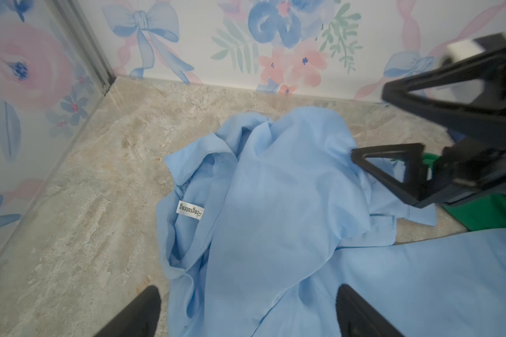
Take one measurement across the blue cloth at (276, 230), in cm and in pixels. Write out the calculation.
True size ~ 33.1 cm
Endpoints: (158, 231), (396, 229)
Size in pixels = sqrt((396 - 158)**2 + (231 - 229)**2) = 238 px
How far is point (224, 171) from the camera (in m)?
0.27
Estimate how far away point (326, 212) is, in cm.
22.4
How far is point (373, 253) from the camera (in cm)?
27.9
